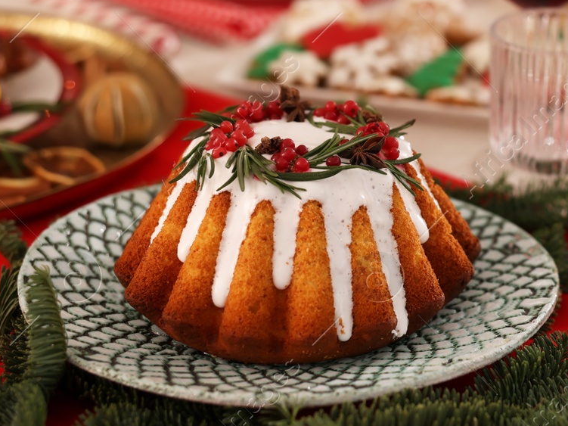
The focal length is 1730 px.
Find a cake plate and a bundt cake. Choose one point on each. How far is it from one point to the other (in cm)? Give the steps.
Cake plate: pixel (338, 381), depth ~ 93.9 cm
Bundt cake: pixel (296, 237), depth ~ 96.3 cm
Offset across the image ~ 8.1 cm
Depth offset = 96.3 - 93.9 = 2.4 cm
Straight-line distance = sqrt(offset across the image**2 + depth offset**2) = sqrt(8.1**2 + 2.4**2) = 8.4 cm
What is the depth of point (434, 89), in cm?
137.2
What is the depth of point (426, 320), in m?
0.995
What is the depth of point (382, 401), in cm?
92.3
